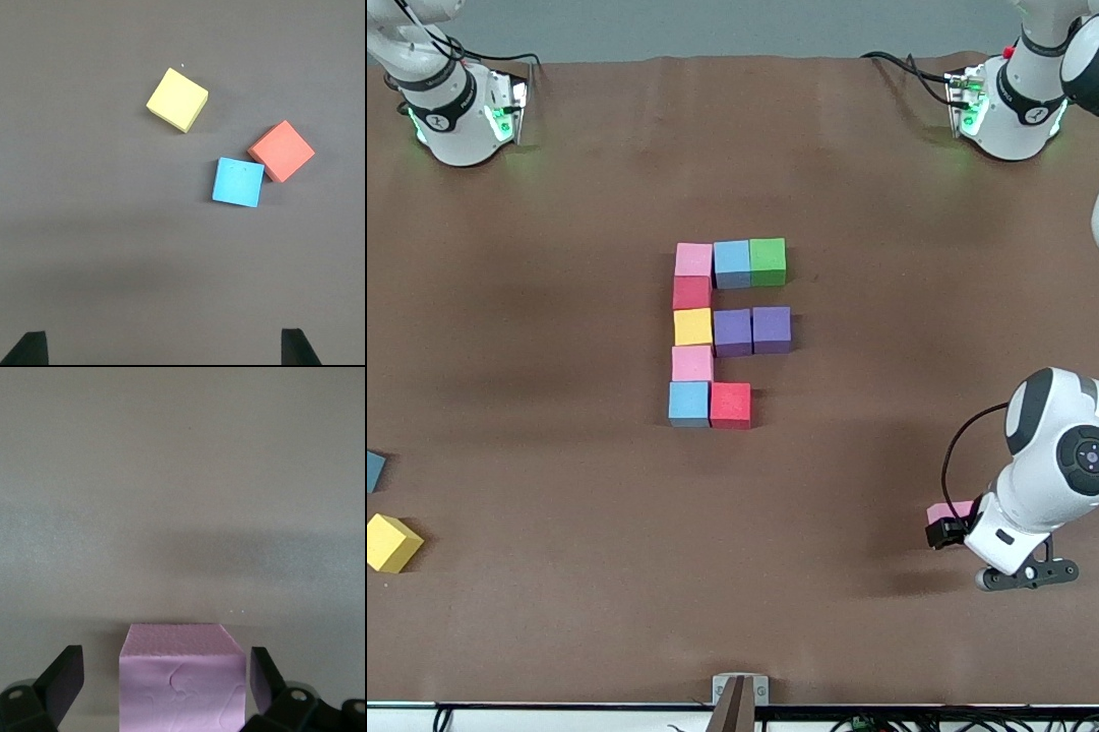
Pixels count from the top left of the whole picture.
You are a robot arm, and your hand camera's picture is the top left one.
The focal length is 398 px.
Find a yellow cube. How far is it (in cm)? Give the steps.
Pixel: (177, 100)
Edge pixels: (157, 87), (198, 113)
Size in the image = √((198 - 157)² + (113 - 87)²) = 49 px
Real size ≈ 6.6 cm
Depth = focal length · real size / size in the image = 398 · 6.6 / 49 = 53.6 cm
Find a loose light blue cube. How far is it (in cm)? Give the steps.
Pixel: (238, 180)
Edge pixels: (214, 178), (260, 186)
Size in the image = √((260 - 214)² + (186 - 178)²) = 47 px
Real size ≈ 6.3 cm
Depth = focal length · real size / size in the image = 398 · 6.3 / 47 = 53.3 cm
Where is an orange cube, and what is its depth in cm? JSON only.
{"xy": [281, 150], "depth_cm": 53.1}
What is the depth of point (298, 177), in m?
0.591
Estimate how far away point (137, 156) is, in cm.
59.5
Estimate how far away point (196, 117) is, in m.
0.589
